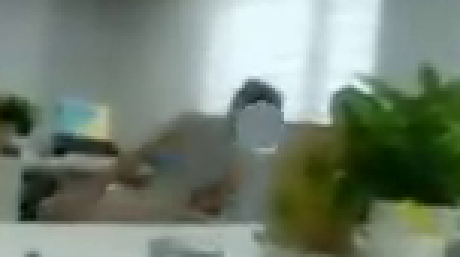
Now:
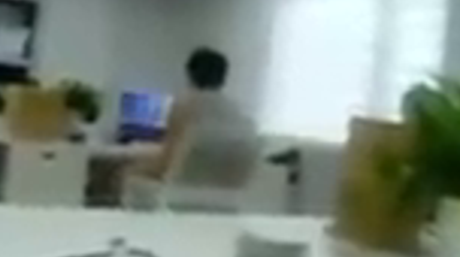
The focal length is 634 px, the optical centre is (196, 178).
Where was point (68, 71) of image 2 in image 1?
[1, 84]
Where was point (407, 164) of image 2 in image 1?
[336, 168]
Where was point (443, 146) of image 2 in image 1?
[372, 148]
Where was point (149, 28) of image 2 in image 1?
[83, 40]
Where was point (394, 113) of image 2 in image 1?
[325, 116]
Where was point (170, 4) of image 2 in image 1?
[104, 15]
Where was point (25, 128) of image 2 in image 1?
out of view
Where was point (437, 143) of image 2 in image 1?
[366, 145]
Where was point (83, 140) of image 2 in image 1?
[17, 154]
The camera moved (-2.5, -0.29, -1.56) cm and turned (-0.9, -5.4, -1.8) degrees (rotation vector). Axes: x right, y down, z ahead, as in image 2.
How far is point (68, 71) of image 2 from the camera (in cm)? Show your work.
Same point in image 1: (1, 84)
Lens distortion: too large to triangulate
Estimated depth ~ 516.9 cm
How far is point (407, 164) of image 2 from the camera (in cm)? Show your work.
Same point in image 1: (336, 168)
Lens distortion: too large to triangulate
Estimated depth ~ 110.3 cm
